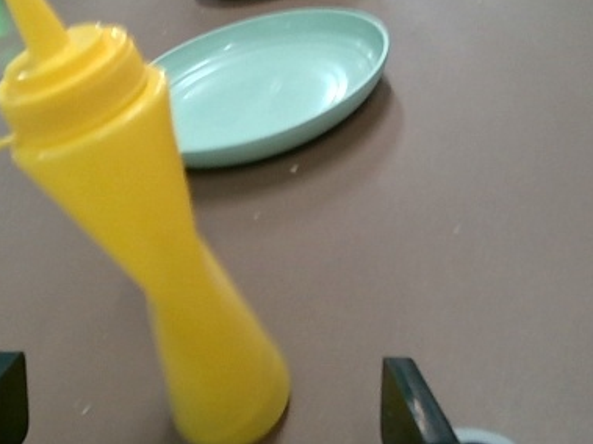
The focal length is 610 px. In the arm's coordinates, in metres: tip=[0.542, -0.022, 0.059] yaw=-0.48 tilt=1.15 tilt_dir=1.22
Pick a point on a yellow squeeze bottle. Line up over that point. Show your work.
Yellow squeeze bottle: at (136, 222)
Where the gripper would land: (209, 368)
Error right in the picture ≈ 0.005 m, after correcting for the viewing angle (in raw pixels, the point is left of the landing spot)
Error up in the picture ≈ -0.010 m, after correcting for the viewing angle (in raw pixels, the point is above the landing spot)
Picture right, in the arm's axes = (cos(yaw), sin(yaw)) = (cos(-0.48), sin(-0.48)) = (0.887, -0.462)
Picture up, in the arm's axes = (-sin(yaw), cos(yaw)) = (0.462, 0.887)
Move = error right × picture right + error up × picture up = 0.005 × (0.887, -0.462) + (-0.010) × (0.462, 0.887) = (0.000, -0.011) m
Goal = tip + move = (0.542, -0.022) + (0.000, -0.011) = (0.542, -0.033) m
Distance to move = √(0.000² + (-0.011)²) = 0.011 m
Already lined up (within 0.02 m)? 0.011 < 0.02, so yes
